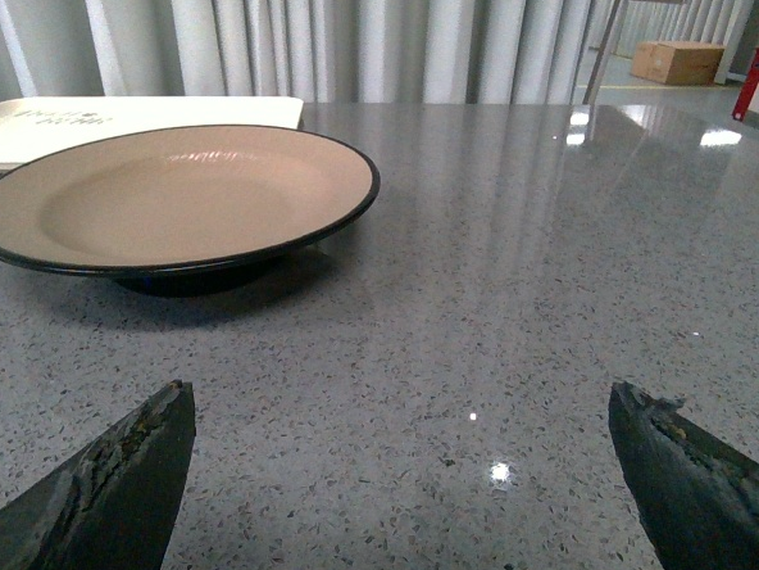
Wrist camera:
Are my fingertips within 0.21 meters of the plate near (x=190, y=199)?

no

